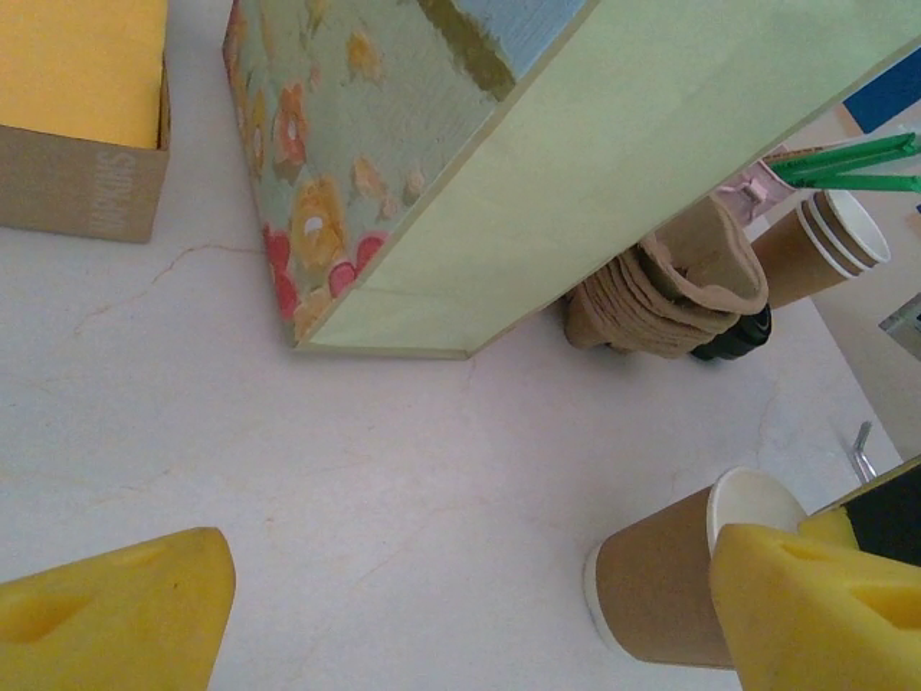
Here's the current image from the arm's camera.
The answer for where the carriers seen at (662, 295) is vertically in the image relative to the takeout coffee seen at (665, 588) is up.
Keeping the gripper fixed, to line up with it the takeout coffee seen at (665, 588) would have to be pushed in this view to the left.
As seen in the photo, from the gripper the carriers seen at (662, 295) is off to the right.
